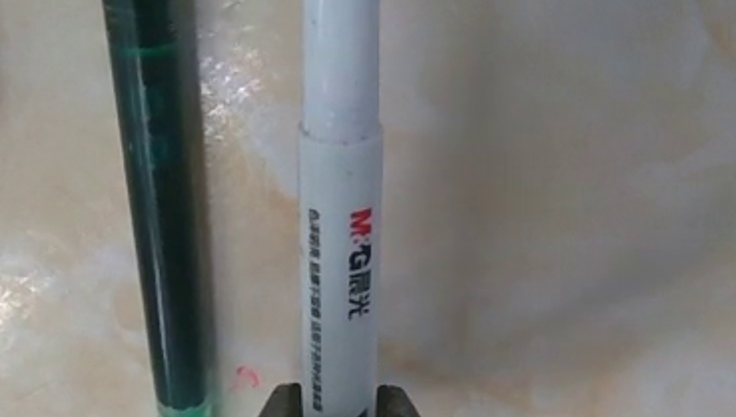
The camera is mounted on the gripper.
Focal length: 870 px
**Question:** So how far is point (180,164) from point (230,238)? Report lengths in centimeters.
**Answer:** 1.8cm

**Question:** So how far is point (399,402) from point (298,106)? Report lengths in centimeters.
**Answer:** 4.7cm

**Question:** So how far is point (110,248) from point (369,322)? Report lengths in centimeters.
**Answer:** 5.3cm

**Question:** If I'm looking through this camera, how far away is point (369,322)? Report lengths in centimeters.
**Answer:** 11.2cm

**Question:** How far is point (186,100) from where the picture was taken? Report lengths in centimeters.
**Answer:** 12.8cm

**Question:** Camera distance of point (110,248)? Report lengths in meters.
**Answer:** 0.143m

